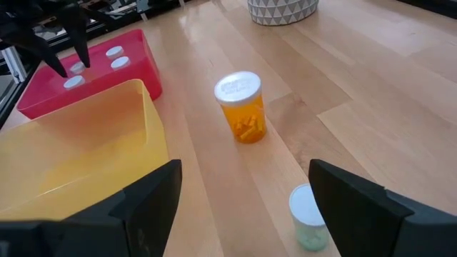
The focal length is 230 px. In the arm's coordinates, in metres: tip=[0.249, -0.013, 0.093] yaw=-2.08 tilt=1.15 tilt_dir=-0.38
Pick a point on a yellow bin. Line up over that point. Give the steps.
Yellow bin: at (75, 154)
Spot straight below the gripper: (276, 239)
Gap right in the image: about -0.250 m
Gap up in the image: about 0.124 m
Image right, in the arm's axes = (cos(yaw), sin(yaw)) = (cos(-2.08), sin(-2.08)) = (-0.487, -0.873)
Image up, in the arm's axes = (-sin(yaw), cos(yaw)) = (0.873, -0.487)
Move = gap right * image right + gap up * image up = -0.250 * (-0.487, -0.873) + 0.124 * (0.873, -0.487) = (0.230, 0.158) m
Target = tip + move = (0.249, -0.013) + (0.230, 0.158) = (0.479, 0.145) m
Length of the move = sqrt(0.230^2 + 0.158^2) = 0.279 m
Lined up to begin with (within 0.02 m)? 0.279 >= 0.02, so no
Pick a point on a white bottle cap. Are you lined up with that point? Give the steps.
White bottle cap: at (76, 81)
Spot straight below the gripper: (276, 239)
Gap right in the image: about -0.238 m
Gap up in the image: about 0.204 m
Image right, in the arm's axes = (cos(yaw), sin(yaw)) = (cos(-2.08), sin(-2.08)) = (-0.487, -0.873)
Image up, in the arm's axes = (-sin(yaw), cos(yaw)) = (0.873, -0.487)
Move = gap right * image right + gap up * image up = -0.238 * (-0.487, -0.873) + 0.204 * (0.873, -0.487) = (0.294, 0.108) m
Target = tip + move = (0.249, -0.013) + (0.294, 0.108) = (0.543, 0.095) m
Length of the move = sqrt(0.294^2 + 0.108^2) = 0.313 m
Lined up (within 0.02 m)? 0.313 >= 0.02, so no
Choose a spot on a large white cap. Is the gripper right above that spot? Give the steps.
Large white cap: at (115, 53)
Spot straight below the gripper: (276, 239)
Gap right in the image: about -0.198 m
Gap up in the image: about 0.260 m
Image right, in the arm's axes = (cos(yaw), sin(yaw)) = (cos(-2.08), sin(-2.08)) = (-0.487, -0.873)
Image up, in the arm's axes = (-sin(yaw), cos(yaw)) = (0.873, -0.487)
Move = gap right * image right + gap up * image up = -0.198 * (-0.487, -0.873) + 0.260 * (0.873, -0.487) = (0.323, 0.046) m
Target = tip + move = (0.249, -0.013) + (0.323, 0.046) = (0.572, 0.033) m
Length of the move = sqrt(0.323^2 + 0.046^2) = 0.326 m
Lined up (within 0.02 m)? 0.326 >= 0.02, so no
